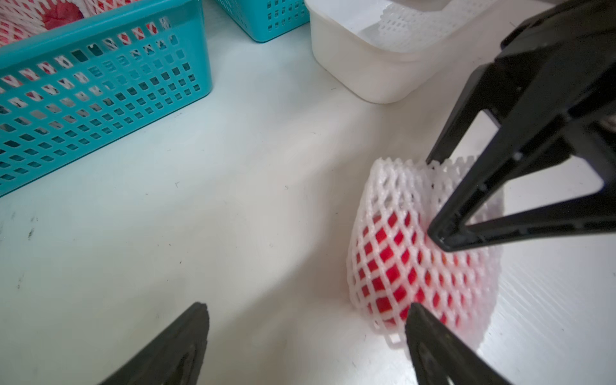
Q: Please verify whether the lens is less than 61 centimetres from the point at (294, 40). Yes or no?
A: yes
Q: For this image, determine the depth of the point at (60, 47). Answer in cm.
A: 13.9 centimetres
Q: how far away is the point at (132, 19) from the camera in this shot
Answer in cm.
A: 14.6 centimetres
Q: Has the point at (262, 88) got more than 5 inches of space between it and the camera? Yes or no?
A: yes
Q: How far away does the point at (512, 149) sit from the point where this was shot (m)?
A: 0.092 metres
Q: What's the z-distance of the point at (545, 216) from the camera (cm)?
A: 9.3 centimetres
